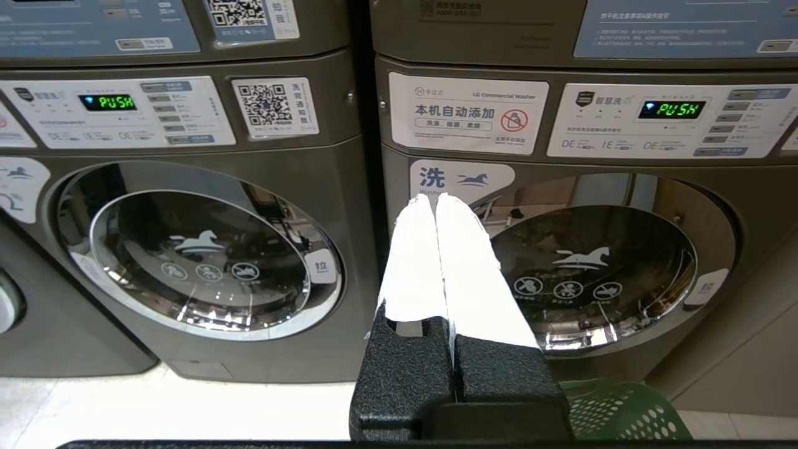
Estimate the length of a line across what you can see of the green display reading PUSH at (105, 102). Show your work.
Real size: about 7.0 cm
Edges: (82, 103), (133, 102)
Size in the image = sqrt((133 - 82)^2 + (103 - 102)^2) = 51 px
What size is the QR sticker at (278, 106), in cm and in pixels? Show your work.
Real size: about 10.0 cm
Edges: (241, 109), (312, 104)
Size in the image = sqrt((312 - 241)^2 + (109 - 104)^2) = 71 px
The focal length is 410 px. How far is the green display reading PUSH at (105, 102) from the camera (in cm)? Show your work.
Depth = focal length * real size / size in the image = 410 * 7.0 / 51 = 56.3 cm
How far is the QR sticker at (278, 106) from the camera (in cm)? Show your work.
Depth = focal length * real size / size in the image = 410 * 10.0 / 71 = 57.7 cm
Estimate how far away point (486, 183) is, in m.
0.611
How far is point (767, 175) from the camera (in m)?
0.582
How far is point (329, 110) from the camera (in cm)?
56.9
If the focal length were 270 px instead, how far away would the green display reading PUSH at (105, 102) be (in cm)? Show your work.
Depth = focal length * real size / size in the image = 270 * 7.0 / 51 = 37.1 cm
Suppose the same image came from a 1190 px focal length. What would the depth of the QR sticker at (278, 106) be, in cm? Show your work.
Depth = focal length * real size / size in the image = 1190 * 10.0 / 71 = 167.6 cm
